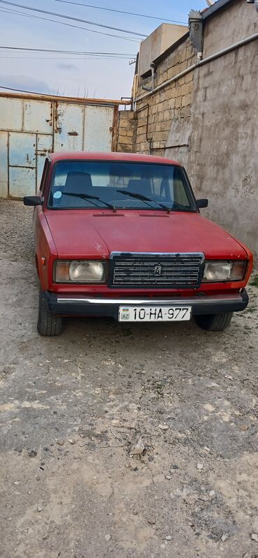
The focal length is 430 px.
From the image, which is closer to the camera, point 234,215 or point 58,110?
point 234,215

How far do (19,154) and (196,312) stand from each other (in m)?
11.2

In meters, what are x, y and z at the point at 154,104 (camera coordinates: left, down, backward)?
(-0.66, -4.51, -11.01)

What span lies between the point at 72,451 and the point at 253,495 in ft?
3.08

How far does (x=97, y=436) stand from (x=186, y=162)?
23.1ft

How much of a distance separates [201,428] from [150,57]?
10743 millimetres

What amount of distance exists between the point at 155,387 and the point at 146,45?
11266 mm

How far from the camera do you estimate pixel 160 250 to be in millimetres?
3166

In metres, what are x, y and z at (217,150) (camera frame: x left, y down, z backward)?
(-1.47, -2.12, -7.07)

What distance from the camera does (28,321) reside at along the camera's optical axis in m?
4.04

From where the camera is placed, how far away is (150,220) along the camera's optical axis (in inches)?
148

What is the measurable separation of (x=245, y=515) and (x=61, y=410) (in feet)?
3.97

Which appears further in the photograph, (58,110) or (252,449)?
(58,110)

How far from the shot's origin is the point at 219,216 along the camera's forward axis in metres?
6.99

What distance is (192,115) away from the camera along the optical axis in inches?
323

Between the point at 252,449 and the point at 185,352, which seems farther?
the point at 185,352

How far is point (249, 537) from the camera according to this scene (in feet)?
5.98

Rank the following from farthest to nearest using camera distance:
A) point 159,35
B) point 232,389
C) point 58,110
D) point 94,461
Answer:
point 58,110 → point 159,35 → point 232,389 → point 94,461

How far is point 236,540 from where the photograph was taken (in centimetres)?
180

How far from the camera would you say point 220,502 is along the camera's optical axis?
2.01 meters

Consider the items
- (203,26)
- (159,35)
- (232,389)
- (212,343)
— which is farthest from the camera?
(159,35)

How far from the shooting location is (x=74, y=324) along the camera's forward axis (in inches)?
156

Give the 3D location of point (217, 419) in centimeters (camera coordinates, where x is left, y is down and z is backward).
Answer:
(-55, 88, -266)
